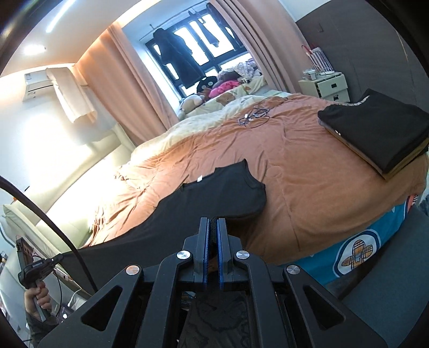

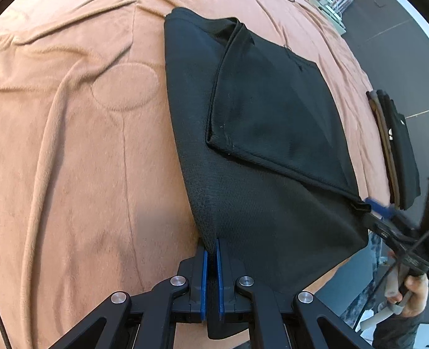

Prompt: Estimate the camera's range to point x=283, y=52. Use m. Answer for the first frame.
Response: 1.34 metres.

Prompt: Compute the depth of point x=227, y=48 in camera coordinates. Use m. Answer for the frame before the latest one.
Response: 1.97 metres.

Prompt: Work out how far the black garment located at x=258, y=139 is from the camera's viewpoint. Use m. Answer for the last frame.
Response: 0.17 metres.

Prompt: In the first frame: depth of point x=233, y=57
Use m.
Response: 2.06 metres.

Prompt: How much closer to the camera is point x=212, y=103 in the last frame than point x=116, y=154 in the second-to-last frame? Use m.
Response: 1.52 metres.

